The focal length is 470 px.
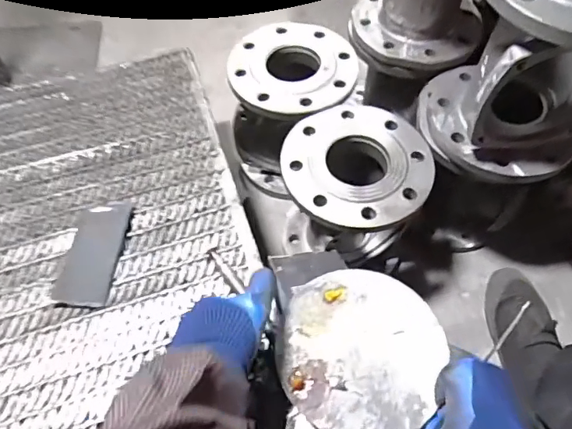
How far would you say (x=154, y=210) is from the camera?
23.76 inches

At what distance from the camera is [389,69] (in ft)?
2.305

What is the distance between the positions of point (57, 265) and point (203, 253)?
0.173 m

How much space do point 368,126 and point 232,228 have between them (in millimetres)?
232

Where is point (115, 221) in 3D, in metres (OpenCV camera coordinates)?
(-0.211, 0.008, 0.587)

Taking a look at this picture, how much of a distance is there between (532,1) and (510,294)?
1.419 ft

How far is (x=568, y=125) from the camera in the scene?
551 millimetres

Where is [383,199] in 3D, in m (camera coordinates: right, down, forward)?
(0.121, -0.019, 0.591)

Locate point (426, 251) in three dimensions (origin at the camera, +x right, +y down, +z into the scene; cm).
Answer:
(23.2, 6.1, 78.0)

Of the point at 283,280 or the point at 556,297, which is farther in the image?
the point at 556,297

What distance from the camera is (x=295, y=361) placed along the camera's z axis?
461mm

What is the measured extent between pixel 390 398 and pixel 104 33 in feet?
3.198

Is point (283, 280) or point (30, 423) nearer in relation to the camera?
point (30, 423)

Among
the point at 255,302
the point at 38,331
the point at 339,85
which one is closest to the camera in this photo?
the point at 255,302

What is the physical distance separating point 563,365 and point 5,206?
69.4cm

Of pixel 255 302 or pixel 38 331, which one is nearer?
pixel 255 302

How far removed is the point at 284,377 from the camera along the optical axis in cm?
45.2

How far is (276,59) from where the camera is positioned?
70.9 cm

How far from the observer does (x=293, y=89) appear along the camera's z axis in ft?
2.237

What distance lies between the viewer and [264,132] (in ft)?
2.579

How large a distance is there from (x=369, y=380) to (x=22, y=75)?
3.099 feet

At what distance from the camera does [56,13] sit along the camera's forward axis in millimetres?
1208

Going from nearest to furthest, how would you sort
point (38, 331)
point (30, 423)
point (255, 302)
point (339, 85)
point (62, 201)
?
point (255, 302) → point (30, 423) → point (38, 331) → point (62, 201) → point (339, 85)
